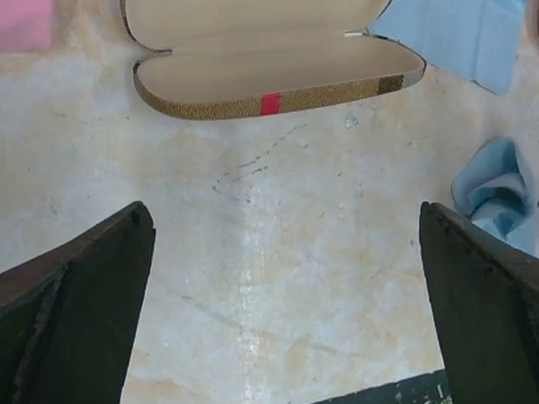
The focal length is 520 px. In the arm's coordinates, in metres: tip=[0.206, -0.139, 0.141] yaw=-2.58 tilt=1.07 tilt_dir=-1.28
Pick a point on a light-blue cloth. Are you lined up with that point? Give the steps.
Light-blue cloth: at (456, 8)
Going straight down, the gripper lands at: (177, 218)
Offset right in the picture ≈ 0.196 m
Offset up in the picture ≈ 0.150 m
Picture right, in the arm's axes = (cos(yaw), sin(yaw)) = (cos(-2.58), sin(-2.58)) = (-0.846, -0.533)
Picture up, in the arm's axes = (-sin(yaw), cos(yaw)) = (0.533, -0.846)
Move = offset right * picture right + offset up * picture up = 0.196 * (-0.846, -0.533) + 0.150 * (0.533, -0.846) = (-0.086, -0.231) m
Target = tip + move = (0.206, -0.139) + (-0.086, -0.231) = (0.120, -0.370) m
Length of the move = sqrt((-0.086)^2 + (-0.231)^2) = 0.246 m
Lined up (within 0.02 m)? 0.246 >= 0.02, so no
